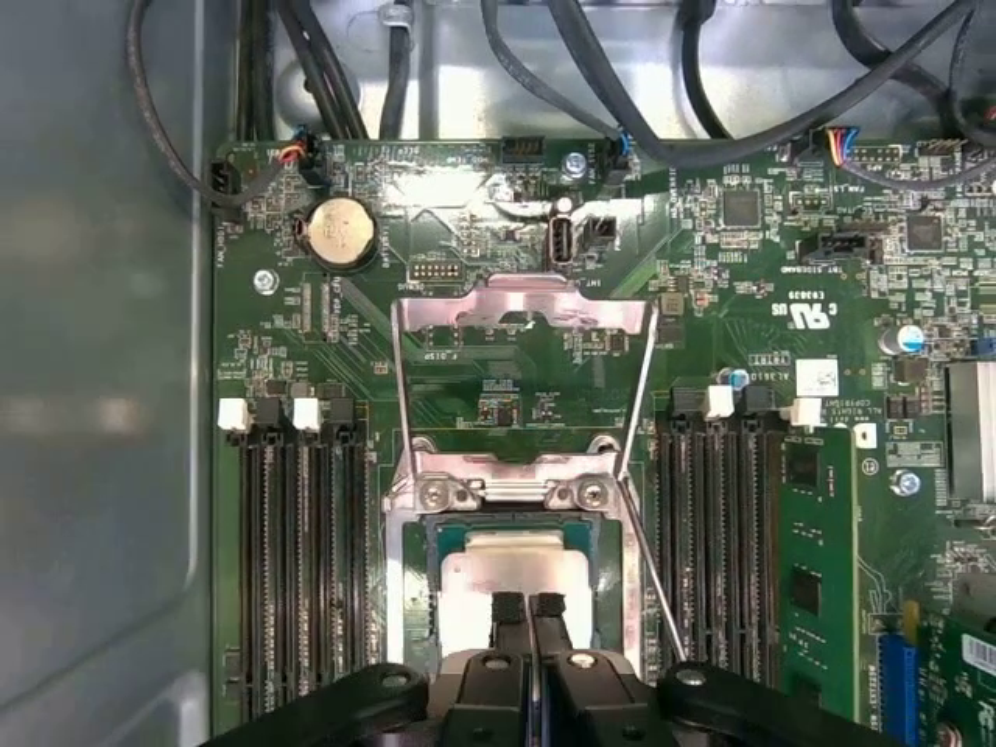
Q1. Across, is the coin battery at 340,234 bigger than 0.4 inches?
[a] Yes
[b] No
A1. a

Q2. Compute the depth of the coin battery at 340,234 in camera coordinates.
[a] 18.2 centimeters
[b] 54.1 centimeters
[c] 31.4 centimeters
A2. a

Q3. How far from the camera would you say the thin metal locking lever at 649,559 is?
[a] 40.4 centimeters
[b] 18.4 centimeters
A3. b

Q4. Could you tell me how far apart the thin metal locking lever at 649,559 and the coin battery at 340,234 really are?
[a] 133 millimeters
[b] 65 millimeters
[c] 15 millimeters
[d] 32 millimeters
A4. a

